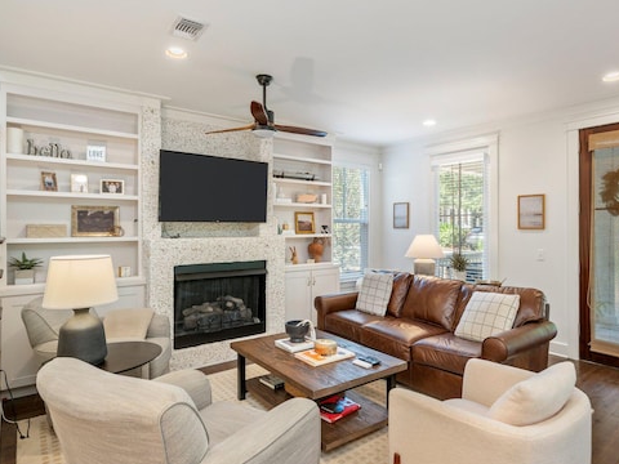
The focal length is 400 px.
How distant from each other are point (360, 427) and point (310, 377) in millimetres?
480

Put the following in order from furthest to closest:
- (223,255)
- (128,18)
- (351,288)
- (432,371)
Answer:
(351,288) > (223,255) > (432,371) > (128,18)

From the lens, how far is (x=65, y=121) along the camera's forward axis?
3843 millimetres

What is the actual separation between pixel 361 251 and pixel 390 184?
113 cm

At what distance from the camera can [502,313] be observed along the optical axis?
10.1 ft

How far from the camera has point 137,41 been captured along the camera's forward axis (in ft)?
9.33

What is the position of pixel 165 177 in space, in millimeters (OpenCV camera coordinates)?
(-1444, -549, 4083)

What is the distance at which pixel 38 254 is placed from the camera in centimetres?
369

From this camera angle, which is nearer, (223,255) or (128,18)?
(128,18)

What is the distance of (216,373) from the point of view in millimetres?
3840

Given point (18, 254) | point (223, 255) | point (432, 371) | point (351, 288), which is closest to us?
point (432, 371)

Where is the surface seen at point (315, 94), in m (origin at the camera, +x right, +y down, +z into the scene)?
(0.06, -1.32, 3.85)

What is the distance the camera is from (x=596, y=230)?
3917 mm

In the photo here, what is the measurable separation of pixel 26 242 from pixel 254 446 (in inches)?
127

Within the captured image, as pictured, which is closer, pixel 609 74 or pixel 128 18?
pixel 128 18

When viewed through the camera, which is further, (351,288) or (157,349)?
(351,288)

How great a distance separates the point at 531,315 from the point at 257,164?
322 cm

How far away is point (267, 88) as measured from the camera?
3711 mm

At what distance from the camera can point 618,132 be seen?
3749 mm

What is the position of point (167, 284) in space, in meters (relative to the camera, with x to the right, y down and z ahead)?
(-1.40, 0.52, 3.95)

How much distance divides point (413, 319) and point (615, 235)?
85.2 inches

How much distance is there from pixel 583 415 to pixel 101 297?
244cm

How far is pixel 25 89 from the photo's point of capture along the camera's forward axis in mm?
3499
